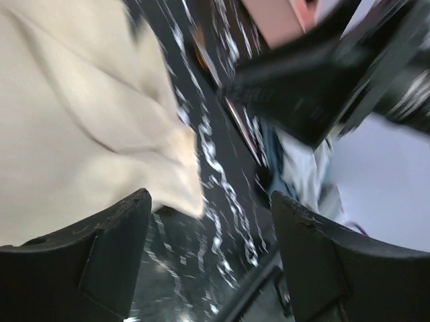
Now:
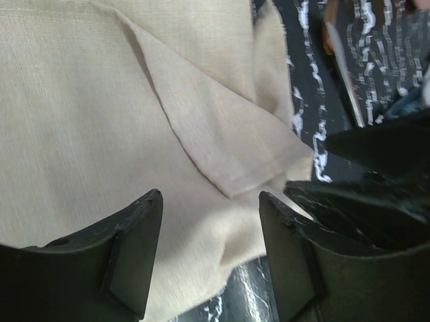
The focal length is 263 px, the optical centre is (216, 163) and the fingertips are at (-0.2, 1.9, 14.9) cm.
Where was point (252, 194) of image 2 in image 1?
[140, 154]
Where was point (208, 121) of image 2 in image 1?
[97, 101]
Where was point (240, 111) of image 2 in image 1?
[126, 97]
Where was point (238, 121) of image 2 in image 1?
[125, 103]
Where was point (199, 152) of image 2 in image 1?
[87, 121]
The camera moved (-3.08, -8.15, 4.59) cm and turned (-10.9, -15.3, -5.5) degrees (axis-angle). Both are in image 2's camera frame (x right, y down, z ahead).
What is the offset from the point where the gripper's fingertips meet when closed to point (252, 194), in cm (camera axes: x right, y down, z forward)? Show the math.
In image 1: (140, 154)
Lens distortion: small
With the camera's turn undone = (140, 154) rotated by (10.9, 15.3, 5.5) degrees = (215, 100)
Shift in y = 100 - 194 = -94 px
Pixels from centre = 100 - 163 = -63 px
Depth = (focal length × move down - pixels from centre × move ahead) / shift = (263 × (-8.15) - (-63) × 4.59) / (-94) = (-2143.45 - (-289.17)) / (-94) = -1854.28 / (-94) = 19.7 cm
Right of the camera = (x - centre x) × depth / focal length = (252 - 216) × 19.7 / 263 = 2.7 cm
Down from the camera = (y - centre y) × depth / focal length = (194 - 163) × 19.7 / 263 = 2.3 cm
From the fingertips = (right, down, depth) - fingertips = (2.7, 2.3, 19.7) - (-0.2, 1.9, 14.9) = (2.9, 0.4, 4.8) cm
Is that point where the fingertips would close? no
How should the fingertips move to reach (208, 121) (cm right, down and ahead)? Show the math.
In image 1: (97, 101)
Lens distortion: small
With the camera's turn undone = (97, 101) rotated by (10.9, 15.3, 5.5) degrees = (178, 44)
Shift in y = 44 - 121 = -77 px
Pixels from centre = 44 - 163 = -119 px
Depth = (focal length × move down - pixels from centre × move ahead) / shift = (263 × (-8.15) - (-119) × 4.59) / (-77) = (-2143.45 - (-546.21)) / (-77) = -1597.24 / (-77) = 20.7 cm
Right of the camera = (x - centre x) × depth / focal length = (208 - 216) × 20.7 / 263 = -0.6 cm
Down from the camera = (y - centre y) × depth / focal length = (121 - 163) × 20.7 / 263 = -3.3 cm
From the fingertips = (right, down, depth) - fingertips = (-0.6, -3.3, 20.7) - (-0.2, 1.9, 14.9) = (-0.4, -5.2, 5.8) cm
Is that point where the fingertips would close? no
